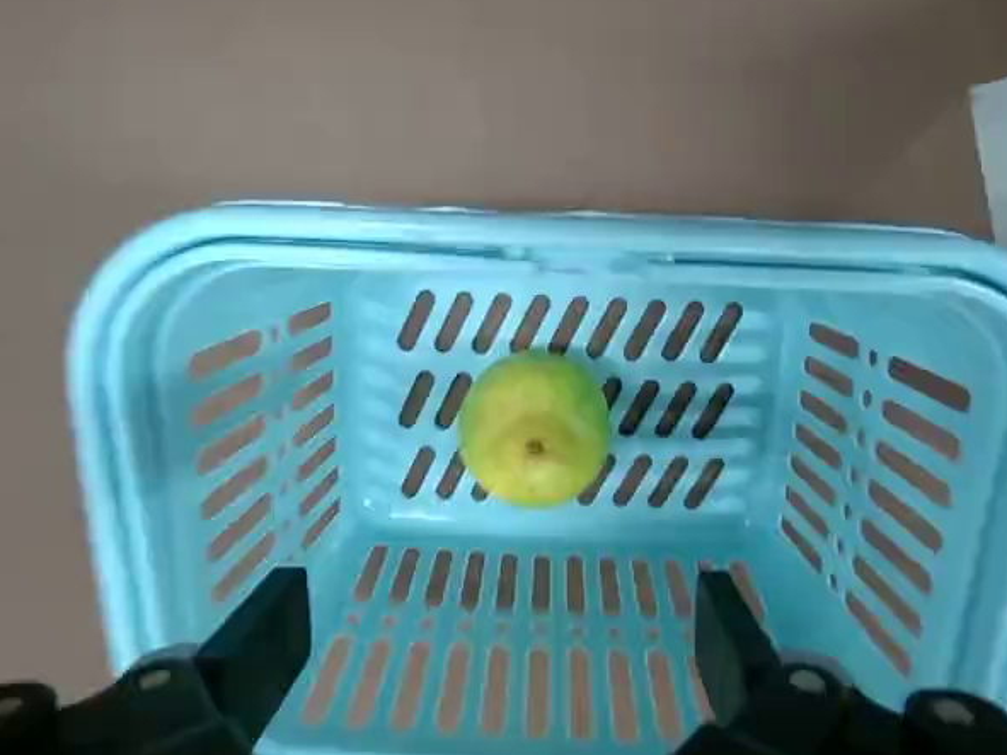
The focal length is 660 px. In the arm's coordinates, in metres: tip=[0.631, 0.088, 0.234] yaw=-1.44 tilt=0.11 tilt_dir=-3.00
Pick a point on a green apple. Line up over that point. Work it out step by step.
Green apple: pixel (534, 426)
Where the gripper would land: (529, 385)
Gap right in the picture: about 0.002 m
Gap up in the picture: about -0.020 m
Picture right, in the arm's axes = (cos(yaw), sin(yaw)) = (cos(-1.44), sin(-1.44)) = (0.130, -0.991)
Picture up, in the arm's axes = (-sin(yaw), cos(yaw)) = (0.991, 0.130)
Move = gap right * picture right + gap up * picture up = 0.002 * (0.130, -0.991) + (-0.020) * (0.991, 0.130) = (-0.020, -0.005) m
Goal = tip + move = (0.631, 0.088) + (-0.020, -0.005) = (0.611, 0.083) m
Length of the move = sqrt((-0.020)^2 + (-0.005)^2) = 0.021 m
Lined up already (within 0.02 m)? 0.021 >= 0.02, so no
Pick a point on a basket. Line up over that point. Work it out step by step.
Basket: pixel (539, 234)
Where the gripper would land: (529, 385)
Gap right in the picture: about 0.008 m
Gap up in the picture: about 0.078 m
Picture right, in the arm's axes = (cos(yaw), sin(yaw)) = (cos(-1.44), sin(-1.44)) = (0.130, -0.991)
Picture up, in the arm's axes = (-sin(yaw), cos(yaw)) = (0.991, 0.130)
Move = gap right * picture right + gap up * picture up = 0.008 * (0.130, -0.991) + 0.078 * (0.991, 0.130) = (0.078, 0.002) m
Goal = tip + move = (0.631, 0.088) + (0.078, 0.002) = (0.709, 0.090) m
Length of the move = sqrt(0.078^2 + 0.002^2) = 0.078 m
Lined up already (within 0.02 m)? 0.078 >= 0.02, so no
